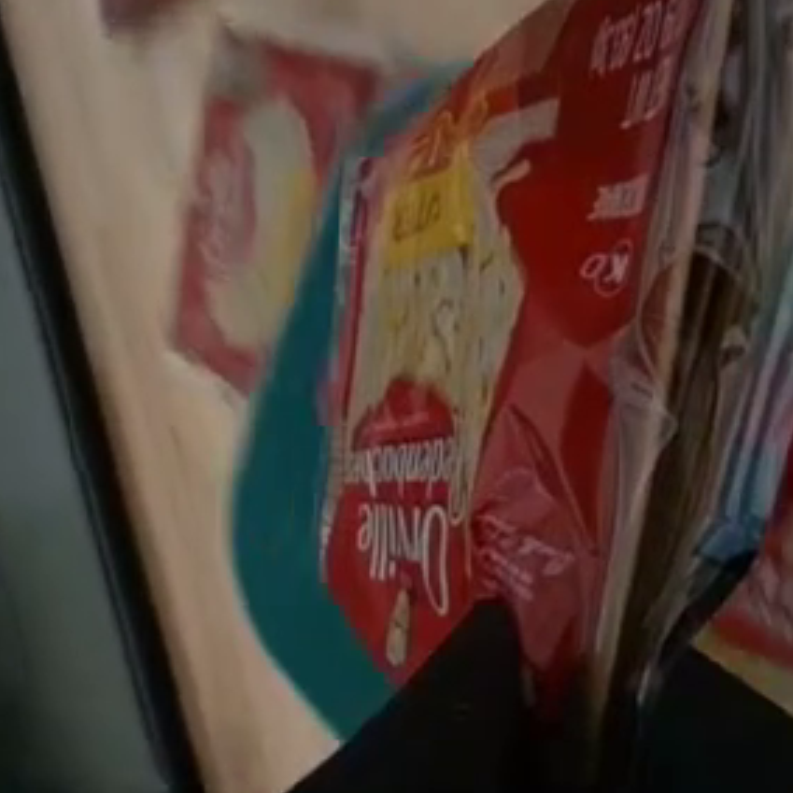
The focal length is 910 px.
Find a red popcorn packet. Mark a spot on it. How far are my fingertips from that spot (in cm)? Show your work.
Where the fingertips would meet: at (564, 650), depth ~ 11.0 cm
Red popcorn packet: at (290, 93), depth ~ 39.0 cm
Forward = object depth - fingertip depth = 39.0 - 11.0 = 28.0 cm
Right of the fingertips ~ -9.2 cm
Down from the fingertips ~ -19.1 cm
Distance = sqrt(forward**2 + right**2 + down**2) = sqrt(28.0**2 + (-9.2)**2 + (-19.1)**2) = 35.1 cm
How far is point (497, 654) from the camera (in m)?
0.089
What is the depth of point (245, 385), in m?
0.426
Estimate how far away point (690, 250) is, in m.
0.086
